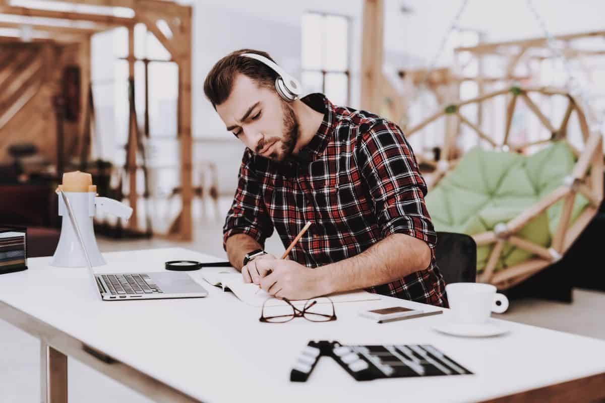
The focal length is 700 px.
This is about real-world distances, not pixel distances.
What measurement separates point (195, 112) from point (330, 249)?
1042 cm

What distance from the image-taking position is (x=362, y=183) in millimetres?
1802

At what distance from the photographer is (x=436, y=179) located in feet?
17.3

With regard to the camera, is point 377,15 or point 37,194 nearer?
point 37,194

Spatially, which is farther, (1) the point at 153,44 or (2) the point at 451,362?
(1) the point at 153,44

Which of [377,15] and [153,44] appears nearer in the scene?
[377,15]

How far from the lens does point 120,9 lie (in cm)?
1183

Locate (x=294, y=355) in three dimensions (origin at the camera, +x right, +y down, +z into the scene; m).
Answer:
(-0.01, 0.23, 1.04)

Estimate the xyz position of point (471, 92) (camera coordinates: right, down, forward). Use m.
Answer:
(3.35, -2.16, 13.91)

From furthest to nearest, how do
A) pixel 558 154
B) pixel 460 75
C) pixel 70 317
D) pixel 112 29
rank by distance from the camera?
pixel 112 29 > pixel 460 75 > pixel 558 154 > pixel 70 317

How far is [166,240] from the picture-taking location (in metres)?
7.32

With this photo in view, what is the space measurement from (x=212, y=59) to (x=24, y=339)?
357 inches

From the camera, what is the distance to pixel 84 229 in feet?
6.13

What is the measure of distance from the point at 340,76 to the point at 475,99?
27.0 feet

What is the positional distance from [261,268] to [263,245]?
0.59 meters

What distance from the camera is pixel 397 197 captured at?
5.46ft

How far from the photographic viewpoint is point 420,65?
13.5 m

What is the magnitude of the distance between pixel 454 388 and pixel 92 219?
1.29m

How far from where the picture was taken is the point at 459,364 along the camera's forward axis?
38.3 inches

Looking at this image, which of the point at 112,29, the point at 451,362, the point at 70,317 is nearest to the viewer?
the point at 451,362

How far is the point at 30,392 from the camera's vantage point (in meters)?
2.64

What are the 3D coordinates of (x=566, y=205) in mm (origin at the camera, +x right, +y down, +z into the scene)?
(1574, 26, 4176)

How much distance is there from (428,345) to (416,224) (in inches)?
22.5
